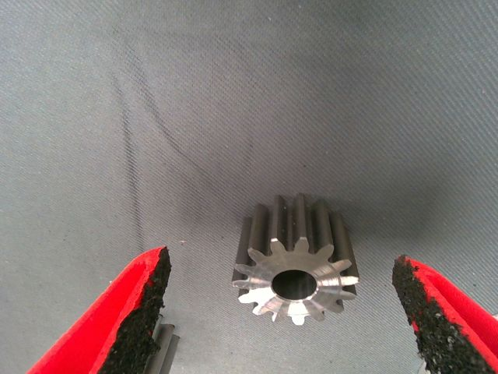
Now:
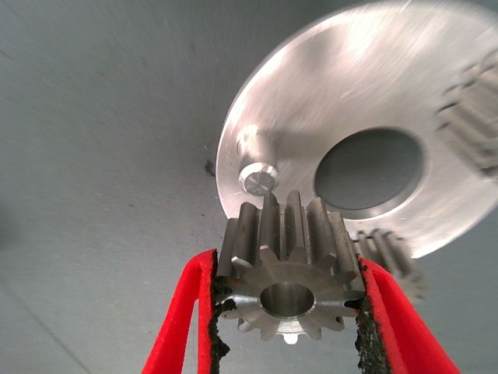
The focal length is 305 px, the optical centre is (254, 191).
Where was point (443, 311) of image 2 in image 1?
out of view
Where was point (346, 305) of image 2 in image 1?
on the gripper
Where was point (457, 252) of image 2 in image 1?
out of view
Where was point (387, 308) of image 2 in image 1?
on the gripper
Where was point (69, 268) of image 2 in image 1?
out of view
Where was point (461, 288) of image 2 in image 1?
out of view
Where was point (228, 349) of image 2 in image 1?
on the gripper
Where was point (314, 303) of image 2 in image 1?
on the gripper
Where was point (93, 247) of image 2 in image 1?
out of view
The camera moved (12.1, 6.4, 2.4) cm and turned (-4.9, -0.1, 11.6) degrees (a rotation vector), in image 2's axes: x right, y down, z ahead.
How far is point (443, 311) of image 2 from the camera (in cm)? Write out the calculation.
Same point in image 1: out of view, so can't triangulate
Depth ≈ 22.2 cm
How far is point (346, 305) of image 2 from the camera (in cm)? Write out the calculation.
Same point in image 1: it moves with the camera, so can't triangulate
Depth ≈ 8.4 cm
